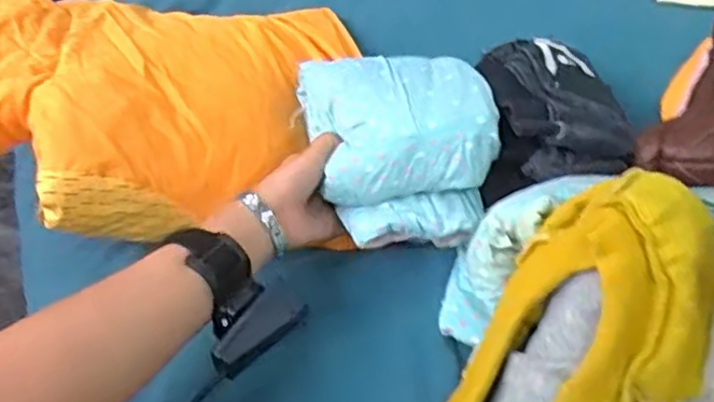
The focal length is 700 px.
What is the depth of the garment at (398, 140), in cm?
59.8
